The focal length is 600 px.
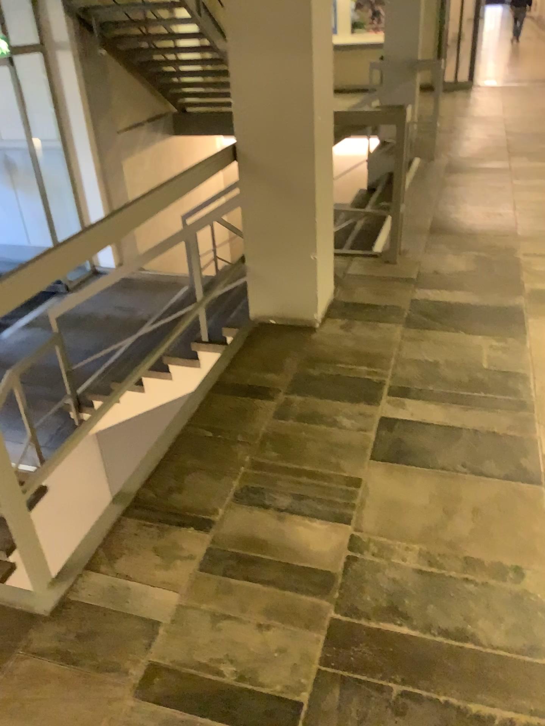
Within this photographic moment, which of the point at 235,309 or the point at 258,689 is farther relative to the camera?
the point at 235,309

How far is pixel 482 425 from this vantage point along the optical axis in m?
2.33

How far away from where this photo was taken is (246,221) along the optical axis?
9.65 feet

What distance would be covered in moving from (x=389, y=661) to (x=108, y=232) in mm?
1463

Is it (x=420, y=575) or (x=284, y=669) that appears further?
(x=420, y=575)

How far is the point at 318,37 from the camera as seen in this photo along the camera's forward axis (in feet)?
8.22

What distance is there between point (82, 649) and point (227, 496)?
25.8 inches

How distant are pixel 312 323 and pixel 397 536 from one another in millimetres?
1452

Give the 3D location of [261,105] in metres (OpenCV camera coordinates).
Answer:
(-0.04, -1.09, 2.62)

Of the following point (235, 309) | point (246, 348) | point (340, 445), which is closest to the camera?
point (340, 445)

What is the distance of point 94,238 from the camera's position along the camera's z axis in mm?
1841

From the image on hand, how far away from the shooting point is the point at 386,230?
14.3 feet

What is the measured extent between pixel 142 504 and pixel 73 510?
22cm

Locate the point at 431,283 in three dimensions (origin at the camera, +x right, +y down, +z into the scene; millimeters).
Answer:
(938, -419, 3529)

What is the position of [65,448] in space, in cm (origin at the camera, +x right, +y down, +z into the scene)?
(-64, 29, 187)

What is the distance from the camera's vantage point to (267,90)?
259cm

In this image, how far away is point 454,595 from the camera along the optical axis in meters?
1.66

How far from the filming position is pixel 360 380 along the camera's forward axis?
105 inches

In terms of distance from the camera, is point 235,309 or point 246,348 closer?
point 246,348

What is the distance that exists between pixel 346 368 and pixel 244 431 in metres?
0.63

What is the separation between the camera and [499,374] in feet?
8.66

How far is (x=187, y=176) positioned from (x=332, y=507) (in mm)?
1356

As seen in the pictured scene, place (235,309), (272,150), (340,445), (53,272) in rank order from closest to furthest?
(53,272), (340,445), (272,150), (235,309)
